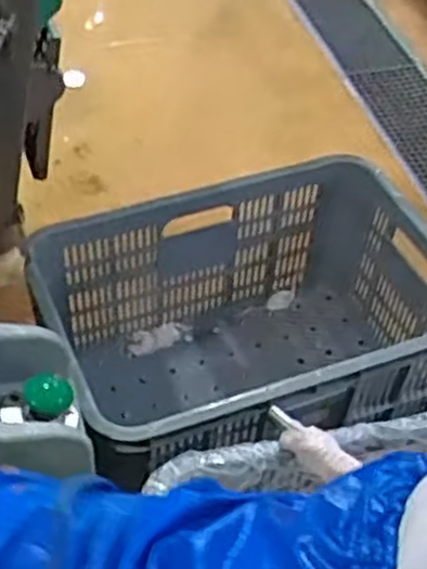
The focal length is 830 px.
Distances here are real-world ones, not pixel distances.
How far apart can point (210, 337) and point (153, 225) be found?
0.250m

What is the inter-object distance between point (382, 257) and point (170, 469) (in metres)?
0.568

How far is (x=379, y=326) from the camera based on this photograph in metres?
1.340

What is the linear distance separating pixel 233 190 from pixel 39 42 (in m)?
0.799

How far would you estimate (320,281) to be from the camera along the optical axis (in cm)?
141.8

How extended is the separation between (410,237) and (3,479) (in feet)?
2.726

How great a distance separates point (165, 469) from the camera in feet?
2.789

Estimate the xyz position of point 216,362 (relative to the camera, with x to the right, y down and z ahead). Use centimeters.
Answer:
(0.4, 12.4, 130.7)

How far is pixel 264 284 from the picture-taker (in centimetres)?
137.7

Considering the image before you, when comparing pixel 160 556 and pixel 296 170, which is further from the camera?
pixel 296 170

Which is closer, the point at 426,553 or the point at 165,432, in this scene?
the point at 426,553

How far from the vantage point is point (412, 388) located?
1.086 metres

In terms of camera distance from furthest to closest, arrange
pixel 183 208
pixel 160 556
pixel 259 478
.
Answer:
pixel 183 208 > pixel 259 478 > pixel 160 556

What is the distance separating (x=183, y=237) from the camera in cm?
121.5

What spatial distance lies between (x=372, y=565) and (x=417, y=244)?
35.39 inches

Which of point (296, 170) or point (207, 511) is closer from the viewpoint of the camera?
point (207, 511)

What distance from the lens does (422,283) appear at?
118.4 centimetres

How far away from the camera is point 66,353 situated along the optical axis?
85.9 cm

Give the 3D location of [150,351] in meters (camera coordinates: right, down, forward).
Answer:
(-0.101, 0.108, 1.317)

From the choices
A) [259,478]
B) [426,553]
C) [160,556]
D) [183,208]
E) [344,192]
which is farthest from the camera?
[344,192]

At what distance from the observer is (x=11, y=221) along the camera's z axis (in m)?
2.057

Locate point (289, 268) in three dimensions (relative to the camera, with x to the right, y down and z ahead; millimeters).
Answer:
(125, -25, 1375)

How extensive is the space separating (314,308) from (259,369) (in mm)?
165
